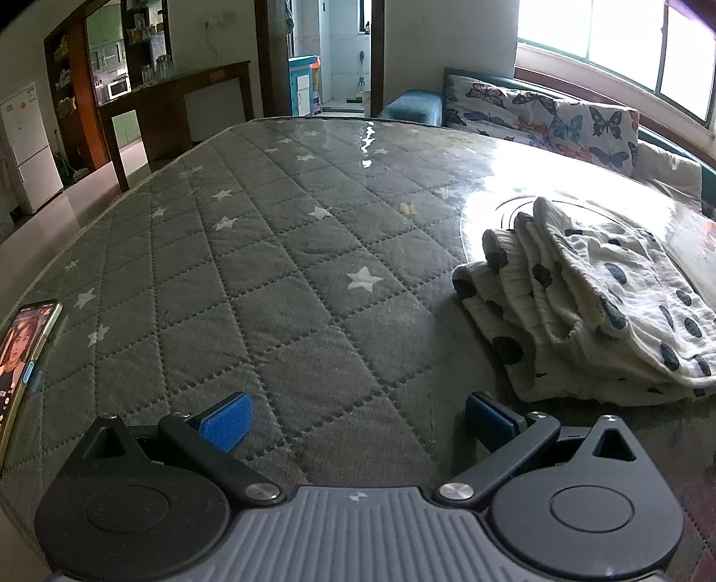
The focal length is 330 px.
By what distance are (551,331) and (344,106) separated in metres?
4.38

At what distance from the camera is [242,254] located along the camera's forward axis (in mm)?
248

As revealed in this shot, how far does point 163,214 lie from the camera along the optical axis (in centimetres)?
31.0

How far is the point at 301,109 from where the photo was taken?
9.602 feet

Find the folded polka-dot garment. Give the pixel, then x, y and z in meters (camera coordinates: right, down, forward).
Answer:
[595,304], at (0.111, -0.006, 0.129)

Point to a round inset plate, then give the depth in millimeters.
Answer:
(501,209), 305 millimeters

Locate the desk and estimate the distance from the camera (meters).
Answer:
(278, 250), 0.251 meters

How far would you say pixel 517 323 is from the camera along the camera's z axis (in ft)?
0.56

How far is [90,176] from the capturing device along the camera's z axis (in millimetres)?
2741

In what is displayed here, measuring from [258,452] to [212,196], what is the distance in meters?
0.29

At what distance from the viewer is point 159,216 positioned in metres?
0.31

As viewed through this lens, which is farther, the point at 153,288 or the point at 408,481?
the point at 153,288

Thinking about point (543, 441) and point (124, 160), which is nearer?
point (543, 441)

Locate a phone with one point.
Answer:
(19,353)

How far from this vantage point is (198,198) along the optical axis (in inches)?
12.90

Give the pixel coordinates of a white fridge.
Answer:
[25,144]

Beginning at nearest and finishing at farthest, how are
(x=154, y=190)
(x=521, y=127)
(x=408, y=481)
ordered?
(x=408, y=481) < (x=154, y=190) < (x=521, y=127)

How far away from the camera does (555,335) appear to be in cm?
14.4

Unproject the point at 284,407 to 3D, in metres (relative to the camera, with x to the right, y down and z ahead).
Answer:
(-0.037, 0.045, 0.160)

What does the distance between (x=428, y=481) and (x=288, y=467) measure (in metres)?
0.06

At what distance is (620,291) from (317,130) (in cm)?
50.4

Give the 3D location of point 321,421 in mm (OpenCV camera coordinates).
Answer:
(-18, 50, 155)
